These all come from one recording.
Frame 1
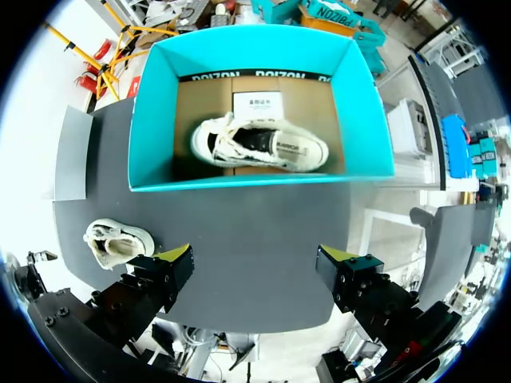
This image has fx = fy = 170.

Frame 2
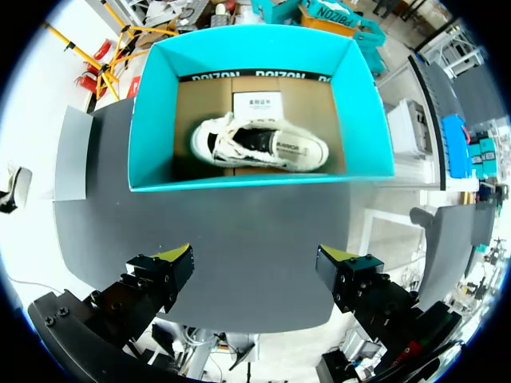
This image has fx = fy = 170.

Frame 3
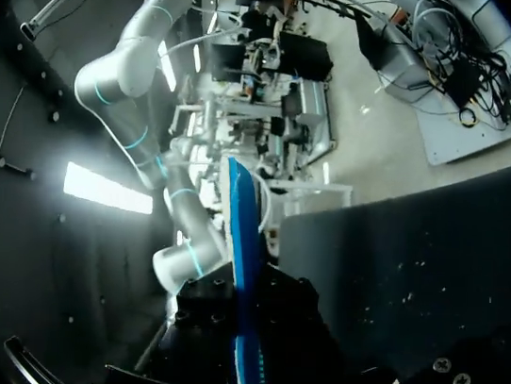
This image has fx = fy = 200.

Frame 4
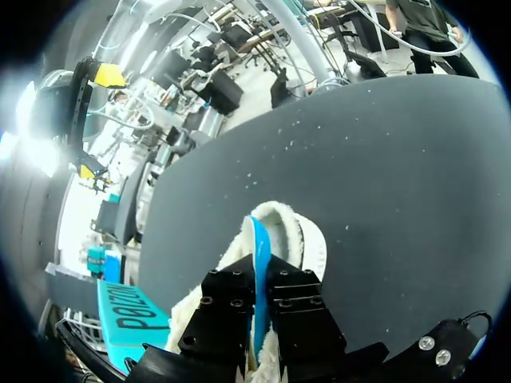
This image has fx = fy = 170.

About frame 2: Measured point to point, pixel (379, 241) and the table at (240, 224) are 56.3 centimeters apart.
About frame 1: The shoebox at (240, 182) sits 19.2 centimeters from the camera.
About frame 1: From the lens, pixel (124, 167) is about 34.4 centimeters away.
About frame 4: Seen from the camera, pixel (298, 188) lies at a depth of 19.3 centimeters.
